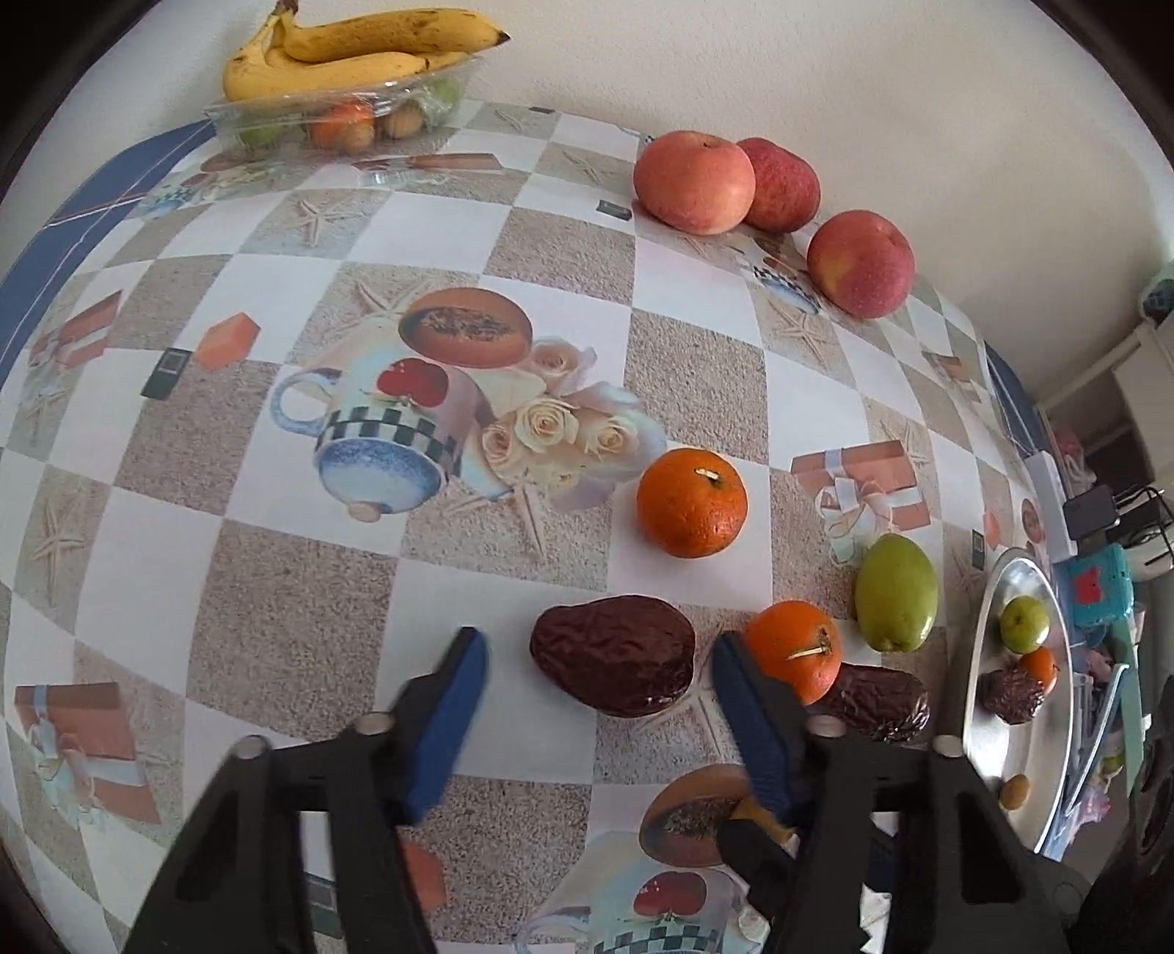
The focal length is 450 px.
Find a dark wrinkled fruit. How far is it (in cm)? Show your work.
Position in the image: (621, 654)
Edges: (542, 670), (694, 645)
Span in pixels = sqrt((694 - 542)^2 + (670 - 645)^2) = 154 px
Real span ≈ 4.0 cm
Distance from the camera = focal length * real span / span in pixels = 450 * 4.0 / 154 = 11.7 cm
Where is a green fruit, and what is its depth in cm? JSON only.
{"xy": [894, 581], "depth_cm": 14.2}
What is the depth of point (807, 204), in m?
0.226
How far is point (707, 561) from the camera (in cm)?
15.3
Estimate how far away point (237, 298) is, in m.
0.130
